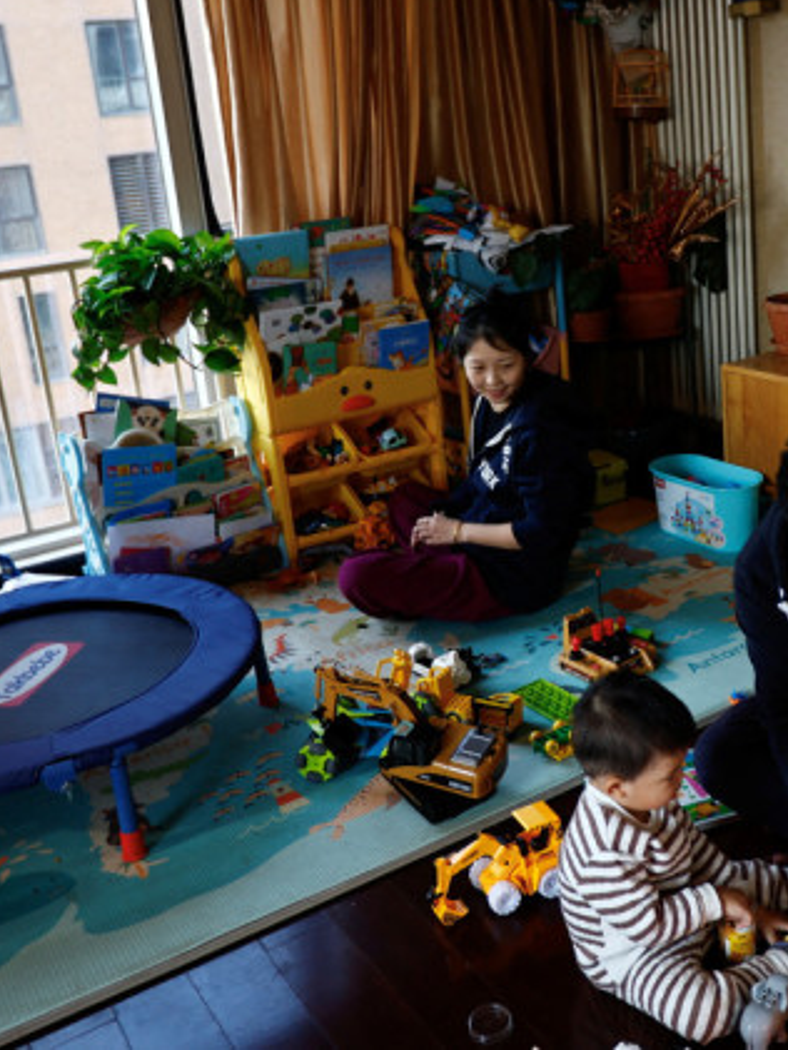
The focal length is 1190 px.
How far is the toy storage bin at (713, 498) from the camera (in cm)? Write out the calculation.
Edges: (651, 481), (764, 481)
Physical size ≈ 35.0 cm
Apparent size = 764 - 651 = 113 px
Distance from the camera = focal length * physical size / apparent size = 1190 * 35.0 / 113 = 368.6 cm
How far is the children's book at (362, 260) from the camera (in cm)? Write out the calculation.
Edges: (365, 226), (365, 304)
Physical size ≈ 25.2 cm
Apparent size = 304 - 226 = 78 px
Distance from the camera = focal length * physical size / apparent size = 1190 * 25.2 / 78 = 384.5 cm
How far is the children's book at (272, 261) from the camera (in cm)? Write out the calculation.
Edges: (239, 262), (311, 252)
Physical size ≈ 22.5 cm
Apparent size = sqrt((311 - 239)^2 + (262 - 252)^2) = 73 px
Distance from the camera = focal length * physical size / apparent size = 1190 * 22.5 / 73 = 366.8 cm
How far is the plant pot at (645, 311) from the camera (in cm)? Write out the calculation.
Edges: (615, 314), (683, 314)
Physical size ≈ 24.1 cm
Apparent size = 683 - 615 = 68 px
Distance from the camera = focal length * physical size / apparent size = 1190 * 24.1 / 68 = 421.8 cm
